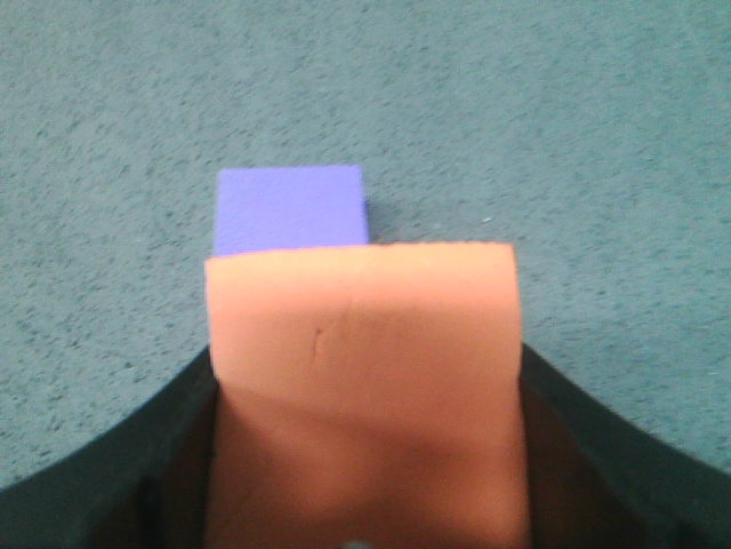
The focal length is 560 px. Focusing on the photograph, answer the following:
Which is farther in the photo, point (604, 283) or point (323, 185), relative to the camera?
point (604, 283)

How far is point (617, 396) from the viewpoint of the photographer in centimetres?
25.2

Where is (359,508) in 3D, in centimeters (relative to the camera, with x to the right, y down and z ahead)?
(-0.1, 4.4, 9.5)

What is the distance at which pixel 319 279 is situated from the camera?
0.101 meters

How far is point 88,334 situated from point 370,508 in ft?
0.698

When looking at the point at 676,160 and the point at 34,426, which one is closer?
the point at 34,426

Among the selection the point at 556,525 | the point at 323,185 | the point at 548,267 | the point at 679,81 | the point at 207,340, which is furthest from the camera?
the point at 679,81

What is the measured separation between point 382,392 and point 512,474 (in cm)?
2.6

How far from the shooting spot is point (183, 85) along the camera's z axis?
0.344 metres

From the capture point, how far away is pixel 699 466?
73mm

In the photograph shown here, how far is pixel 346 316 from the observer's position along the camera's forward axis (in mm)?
100

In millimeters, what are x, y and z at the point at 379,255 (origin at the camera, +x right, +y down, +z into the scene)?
(2, 1, 102)

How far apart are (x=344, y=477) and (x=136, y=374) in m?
0.188

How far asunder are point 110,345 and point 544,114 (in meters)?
0.268

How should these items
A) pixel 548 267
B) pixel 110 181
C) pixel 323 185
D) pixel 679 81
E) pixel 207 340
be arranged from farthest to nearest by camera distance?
pixel 679 81
pixel 110 181
pixel 548 267
pixel 207 340
pixel 323 185

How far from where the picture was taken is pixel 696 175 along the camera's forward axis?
0.316 meters

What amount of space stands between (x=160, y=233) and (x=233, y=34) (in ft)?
0.504

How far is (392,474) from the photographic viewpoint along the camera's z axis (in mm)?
96

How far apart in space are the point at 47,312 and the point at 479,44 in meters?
0.296

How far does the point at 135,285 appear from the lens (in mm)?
276

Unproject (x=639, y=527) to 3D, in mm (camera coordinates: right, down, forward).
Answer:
(31, 31, 64)

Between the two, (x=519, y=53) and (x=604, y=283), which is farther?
(x=519, y=53)

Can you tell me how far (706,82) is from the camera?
35.2cm
